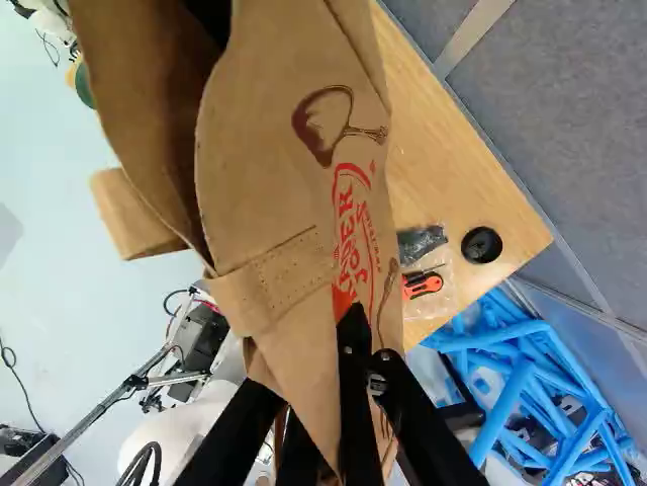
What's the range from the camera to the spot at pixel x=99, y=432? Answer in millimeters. ~1651 millimeters.
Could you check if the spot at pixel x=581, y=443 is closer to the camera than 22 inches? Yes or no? No.
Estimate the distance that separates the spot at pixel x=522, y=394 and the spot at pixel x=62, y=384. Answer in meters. ~2.932 meters.
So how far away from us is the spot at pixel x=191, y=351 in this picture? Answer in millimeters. ~886 millimeters.
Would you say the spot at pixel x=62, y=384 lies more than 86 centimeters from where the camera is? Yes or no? Yes.
